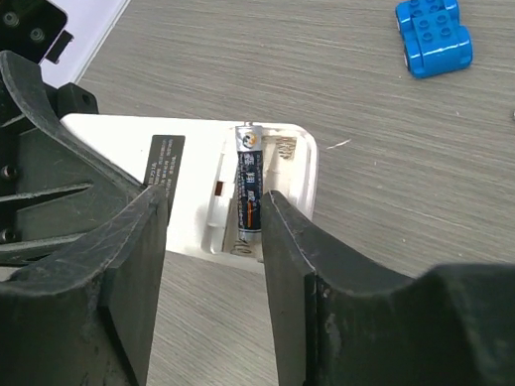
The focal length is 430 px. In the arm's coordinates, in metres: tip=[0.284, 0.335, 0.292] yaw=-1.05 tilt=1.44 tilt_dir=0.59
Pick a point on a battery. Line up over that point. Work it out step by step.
Battery: at (246, 132)
Going straight down, the gripper lands at: (226, 211)
Error right in the image: about 0.013 m
Error up in the image: about 0.025 m
Image right, in the arm's axes = (cos(yaw), sin(yaw)) = (cos(-1.05), sin(-1.05)) = (0.498, -0.867)
Image up, in the arm's axes = (-sin(yaw), cos(yaw)) = (0.867, 0.498)
Move = error right * image right + error up * image up = 0.013 * (0.498, -0.867) + 0.025 * (0.867, 0.498) = (0.028, 0.001) m
New position = tip + move = (0.284, 0.335) + (0.028, 0.001) = (0.312, 0.336) m
Distance to move = sqrt(0.028^2 + 0.001^2) = 0.028 m
Lined up before the move (within 0.02 m)? 0.028 >= 0.02, so no
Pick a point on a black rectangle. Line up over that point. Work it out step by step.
Black rectangle: at (168, 144)
Going straight down, the gripper lands at: (226, 211)
Error right in the image: about -0.022 m
Error up in the image: about 0.031 m
Image right, in the arm's axes = (cos(yaw), sin(yaw)) = (cos(-1.05), sin(-1.05)) = (0.498, -0.867)
Image up, in the arm's axes = (-sin(yaw), cos(yaw)) = (0.867, 0.498)
Move = error right * image right + error up * image up = -0.022 * (0.498, -0.867) + 0.031 * (0.867, 0.498) = (0.016, 0.035) m
New position = tip + move = (0.284, 0.335) + (0.016, 0.035) = (0.300, 0.370) m
Distance to move = sqrt(0.016^2 + 0.035^2) = 0.038 m
Lined up before the move (within 0.02 m)? 0.038 >= 0.02, so no
